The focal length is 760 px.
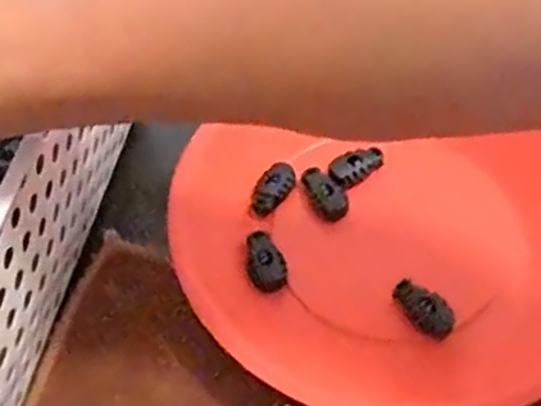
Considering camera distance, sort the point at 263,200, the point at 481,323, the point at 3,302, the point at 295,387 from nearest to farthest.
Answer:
the point at 3,302 → the point at 295,387 → the point at 481,323 → the point at 263,200

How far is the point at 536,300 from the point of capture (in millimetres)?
326

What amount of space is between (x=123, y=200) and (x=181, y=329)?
7.0cm

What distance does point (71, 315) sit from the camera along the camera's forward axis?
0.336 m

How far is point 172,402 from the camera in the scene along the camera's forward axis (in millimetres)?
311

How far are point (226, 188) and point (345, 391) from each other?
4.51 inches

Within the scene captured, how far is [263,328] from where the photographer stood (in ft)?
1.025

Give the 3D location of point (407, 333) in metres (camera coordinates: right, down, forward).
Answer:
(0.058, 0.056, 0.324)

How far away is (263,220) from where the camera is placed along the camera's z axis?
0.357m

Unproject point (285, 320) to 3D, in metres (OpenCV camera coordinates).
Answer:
(0.006, 0.050, 0.321)

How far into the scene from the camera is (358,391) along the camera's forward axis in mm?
294

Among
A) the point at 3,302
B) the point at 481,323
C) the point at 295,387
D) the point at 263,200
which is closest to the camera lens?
the point at 3,302

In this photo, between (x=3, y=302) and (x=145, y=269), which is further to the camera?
(x=145, y=269)

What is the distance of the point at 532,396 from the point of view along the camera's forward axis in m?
0.287

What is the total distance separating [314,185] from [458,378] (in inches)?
4.40

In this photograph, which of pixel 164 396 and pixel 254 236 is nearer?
pixel 164 396

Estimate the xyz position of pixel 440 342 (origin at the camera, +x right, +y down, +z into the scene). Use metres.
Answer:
(0.071, 0.059, 0.319)

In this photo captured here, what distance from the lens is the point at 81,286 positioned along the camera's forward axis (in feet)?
1.124

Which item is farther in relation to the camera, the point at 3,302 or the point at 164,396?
the point at 164,396

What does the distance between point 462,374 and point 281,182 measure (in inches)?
4.80

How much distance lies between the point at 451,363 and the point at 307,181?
10.8 centimetres

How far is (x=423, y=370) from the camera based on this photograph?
30.7 centimetres

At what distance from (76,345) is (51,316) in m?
0.017
